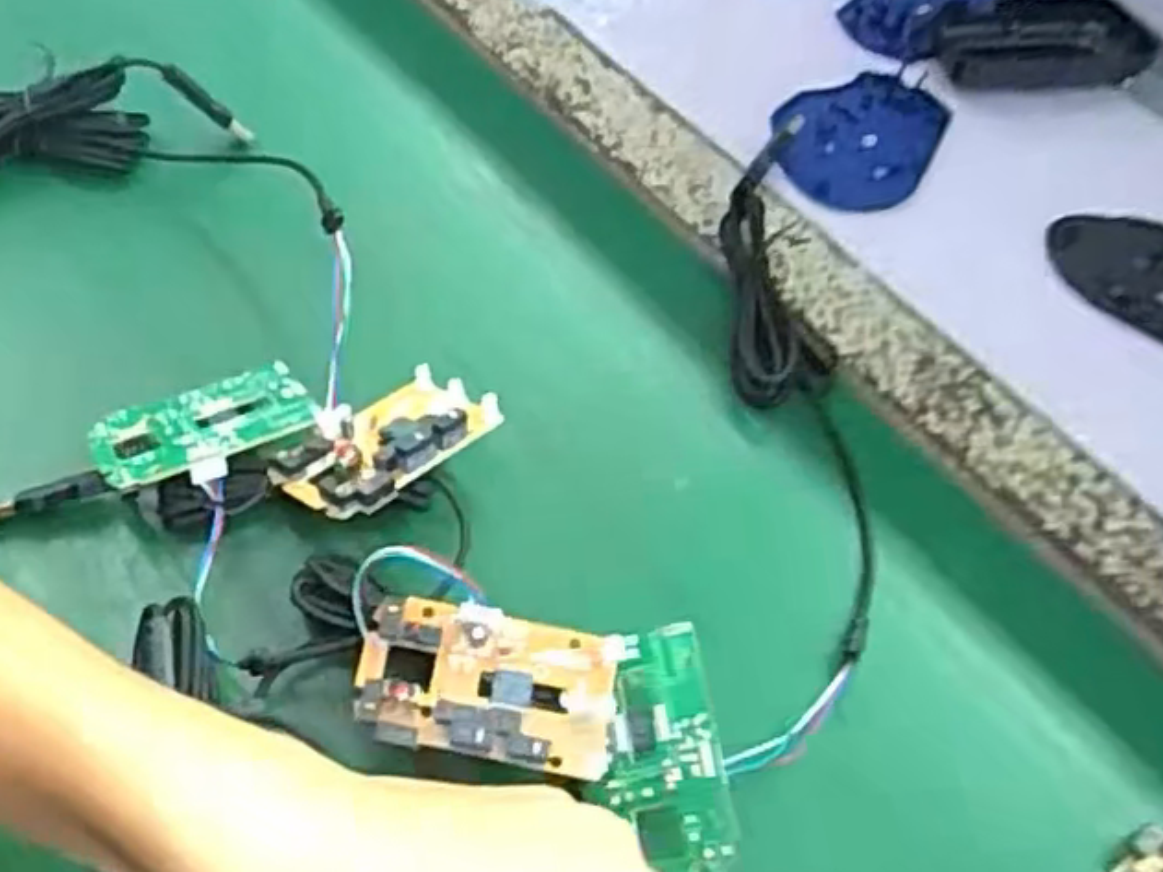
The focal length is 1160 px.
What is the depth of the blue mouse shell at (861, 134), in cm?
56.1
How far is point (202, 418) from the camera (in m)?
0.414
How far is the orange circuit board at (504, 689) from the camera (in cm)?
36.0
